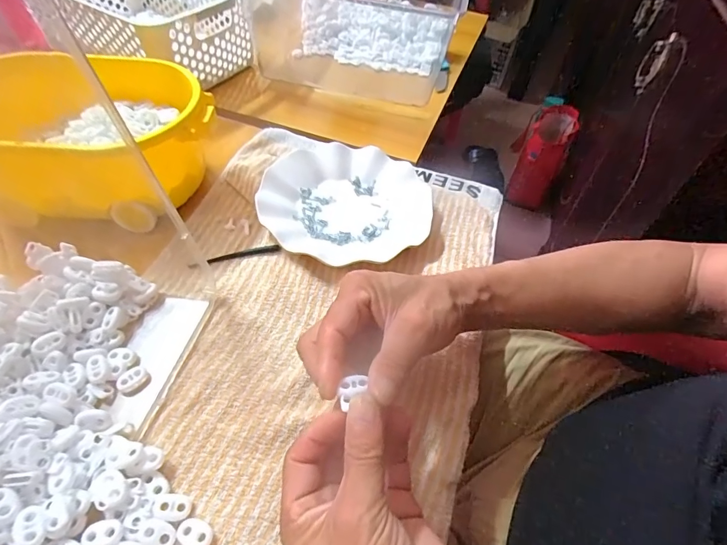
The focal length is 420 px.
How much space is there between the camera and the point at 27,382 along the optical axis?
0.29 meters

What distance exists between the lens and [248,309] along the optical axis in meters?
0.37

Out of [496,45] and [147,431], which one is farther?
[496,45]

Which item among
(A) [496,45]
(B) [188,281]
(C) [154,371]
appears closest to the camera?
(C) [154,371]

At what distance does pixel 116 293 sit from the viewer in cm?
34.2

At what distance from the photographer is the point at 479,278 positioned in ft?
1.02

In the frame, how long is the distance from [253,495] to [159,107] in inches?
15.93

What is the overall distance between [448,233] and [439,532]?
0.28 m

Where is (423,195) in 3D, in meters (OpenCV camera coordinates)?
(0.067, -0.086, 0.464)

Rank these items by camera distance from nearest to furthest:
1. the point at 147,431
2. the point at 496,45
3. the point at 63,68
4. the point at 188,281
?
1. the point at 147,431
2. the point at 188,281
3. the point at 63,68
4. the point at 496,45

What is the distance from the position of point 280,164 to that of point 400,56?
37.1 centimetres

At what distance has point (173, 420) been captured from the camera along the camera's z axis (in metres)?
0.31

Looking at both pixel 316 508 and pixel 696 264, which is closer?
pixel 316 508

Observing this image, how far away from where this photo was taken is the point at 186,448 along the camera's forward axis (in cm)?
29.6

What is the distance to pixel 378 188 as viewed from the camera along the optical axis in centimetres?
48.1

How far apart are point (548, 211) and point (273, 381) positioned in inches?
44.24

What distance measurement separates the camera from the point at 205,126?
1.301 ft

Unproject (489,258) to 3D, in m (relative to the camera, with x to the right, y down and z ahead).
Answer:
(0.134, -0.015, 0.442)

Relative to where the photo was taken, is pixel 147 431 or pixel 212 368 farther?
pixel 212 368

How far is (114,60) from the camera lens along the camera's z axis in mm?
434

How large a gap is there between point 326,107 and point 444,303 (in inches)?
17.13

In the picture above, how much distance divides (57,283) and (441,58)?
0.65 m

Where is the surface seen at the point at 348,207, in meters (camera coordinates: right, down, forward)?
(-0.017, -0.072, 0.463)
